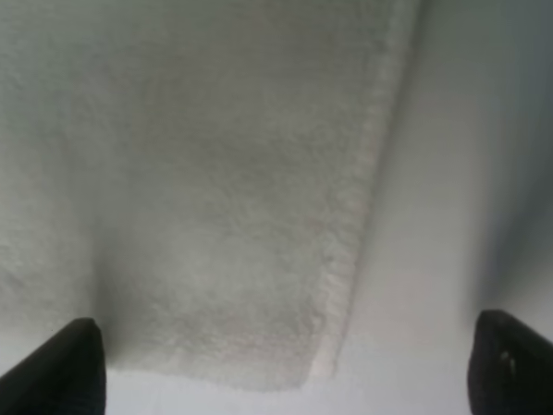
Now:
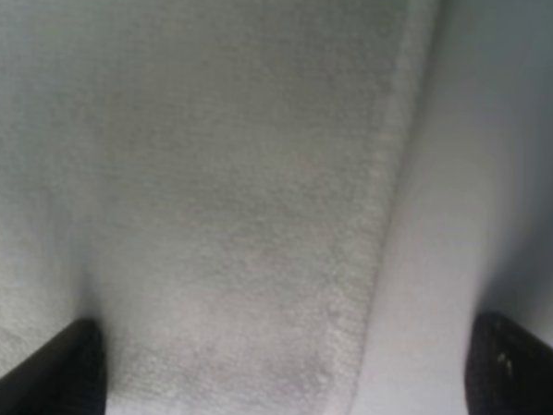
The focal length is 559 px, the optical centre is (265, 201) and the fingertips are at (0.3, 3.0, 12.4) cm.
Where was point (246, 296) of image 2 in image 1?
[245, 240]
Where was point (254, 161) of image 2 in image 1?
[256, 112]
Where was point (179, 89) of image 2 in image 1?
[189, 43]
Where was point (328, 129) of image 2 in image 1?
[326, 83]
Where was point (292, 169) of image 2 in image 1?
[291, 121]
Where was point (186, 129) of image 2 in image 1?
[193, 80]
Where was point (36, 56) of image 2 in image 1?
[56, 11]
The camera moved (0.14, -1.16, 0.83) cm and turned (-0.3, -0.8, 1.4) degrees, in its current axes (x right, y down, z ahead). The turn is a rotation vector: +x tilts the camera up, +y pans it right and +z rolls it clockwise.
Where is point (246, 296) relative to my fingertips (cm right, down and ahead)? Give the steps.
In image 1: (245, 240)
Lens distortion: small
With the camera's turn undone = (245, 240) rotated by (0.3, 0.8, -1.4) degrees = (254, 237)
Shift in y = 237 − 296 = -59 px
Pixels from centre = 237 − 201 = 36 px
Depth = (focal length × move down − pixels from centre × move ahead) ÷ shift = (559 × (-1.16) − 36 × 0.83) ÷ (-59) = (-648.44 − 29.88) ÷ (-59) = -678.32 ÷ (-59) = 11.5 cm
Right of the camera = (x − centre x) × depth ÷ focal length = (246 − 265) × 11.5 ÷ 559 = -0.4 cm
Down from the camera = (y − centre y) × depth ÷ focal length = (296 − 201) × 11.5 ÷ 559 = 2.0 cm
Offset = (right, down, depth) − fingertips = (-0.4, 2.0, 11.5) − (0.3, 3.0, 12.4) = (-0.7, -1.0, -0.9) cm
Between the fingers? maybe
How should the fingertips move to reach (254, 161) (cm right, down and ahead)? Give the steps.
In image 1: (256, 112)
Lens distortion: small
With the camera's turn undone = (256, 112) rotated by (0.3, 0.8, -1.4) degrees = (262, 109)
Shift in y = 109 − 161 = -52 px
Pixels from centre = 109 − 201 = -92 px
Depth = (focal length × move down − pixels from centre × move ahead) ÷ shift = (559 × (-1.16) − (-92) × 0.83) ÷ (-52) = (-648.44 − (-76.36)) ÷ (-52) = -572.08 ÷ (-52) = 11.0 cm
Right of the camera = (x − centre x) × depth ÷ focal length = (254 − 265) × 11.0 ÷ 559 = -0.2 cm
Down from the camera = (y − centre y) × depth ÷ focal length = (161 − 201) × 11.0 ÷ 559 = -0.8 cm
Offset = (right, down, depth) − fingertips = (-0.2, -0.8, 11.0) − (0.3, 3.0, 12.4) = (-0.5, -3.8, -1.4) cm
Between the fingers? no
